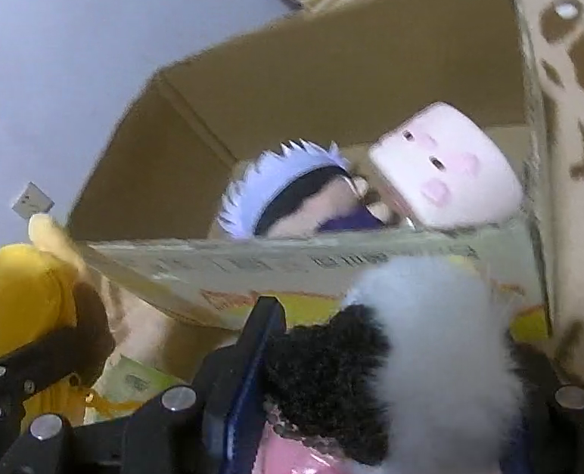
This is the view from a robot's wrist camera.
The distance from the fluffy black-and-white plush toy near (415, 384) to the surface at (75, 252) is 17.9 centimetres.
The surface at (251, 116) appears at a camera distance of 32.0 centimetres.
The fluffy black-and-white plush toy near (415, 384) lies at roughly 7.9 centimetres from the camera.
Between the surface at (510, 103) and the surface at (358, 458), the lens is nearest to the surface at (358, 458).
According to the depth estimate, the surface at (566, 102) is 24.9 centimetres from the camera.
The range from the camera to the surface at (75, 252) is 20.6 centimetres.
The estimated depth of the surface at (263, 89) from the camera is 29.3 centimetres.
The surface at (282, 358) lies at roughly 9.5 centimetres from the camera.
